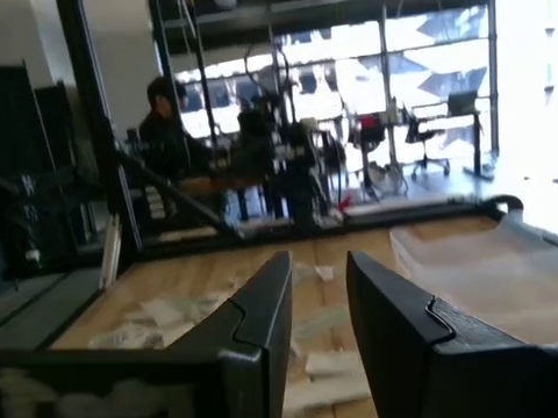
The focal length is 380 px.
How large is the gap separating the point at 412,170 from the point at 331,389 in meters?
4.08

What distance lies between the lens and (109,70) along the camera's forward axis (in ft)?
10.37

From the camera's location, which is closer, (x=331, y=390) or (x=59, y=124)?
(x=331, y=390)

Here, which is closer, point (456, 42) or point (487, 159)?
point (456, 42)

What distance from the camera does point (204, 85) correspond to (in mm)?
3282

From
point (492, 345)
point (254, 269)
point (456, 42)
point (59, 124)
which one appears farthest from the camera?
point (456, 42)

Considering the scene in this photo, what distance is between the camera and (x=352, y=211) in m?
0.84

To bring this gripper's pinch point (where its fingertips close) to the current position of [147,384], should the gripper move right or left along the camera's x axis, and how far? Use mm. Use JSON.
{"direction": "left", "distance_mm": 26}

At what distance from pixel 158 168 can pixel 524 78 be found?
153.51 inches

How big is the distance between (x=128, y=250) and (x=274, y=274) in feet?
2.48

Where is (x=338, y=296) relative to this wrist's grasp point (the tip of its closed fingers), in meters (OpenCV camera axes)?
(0.070, 0.104, 0.416)

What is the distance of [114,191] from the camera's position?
0.75m

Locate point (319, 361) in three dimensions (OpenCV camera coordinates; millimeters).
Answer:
(42, 161, 396)

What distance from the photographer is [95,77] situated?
70.9cm

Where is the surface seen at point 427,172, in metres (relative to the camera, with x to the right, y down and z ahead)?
(1.628, -0.403, 4.092)

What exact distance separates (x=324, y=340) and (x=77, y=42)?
67.4 centimetres

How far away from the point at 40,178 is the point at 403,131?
3768 millimetres

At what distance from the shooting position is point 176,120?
1.95 metres

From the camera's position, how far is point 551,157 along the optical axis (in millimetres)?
3798

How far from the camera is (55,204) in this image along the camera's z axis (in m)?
0.87

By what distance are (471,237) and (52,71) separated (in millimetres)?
3613

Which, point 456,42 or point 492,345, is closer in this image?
point 492,345

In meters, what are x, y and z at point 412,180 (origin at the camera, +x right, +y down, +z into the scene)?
(1.423, -0.305, 3.992)

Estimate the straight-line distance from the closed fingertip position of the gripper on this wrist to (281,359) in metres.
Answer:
0.03

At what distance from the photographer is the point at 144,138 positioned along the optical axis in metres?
2.04

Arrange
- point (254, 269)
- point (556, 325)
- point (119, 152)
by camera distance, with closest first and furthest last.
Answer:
1. point (556, 325)
2. point (254, 269)
3. point (119, 152)

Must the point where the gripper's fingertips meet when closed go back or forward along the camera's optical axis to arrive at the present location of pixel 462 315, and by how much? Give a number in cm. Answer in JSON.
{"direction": "back", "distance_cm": 4.1}
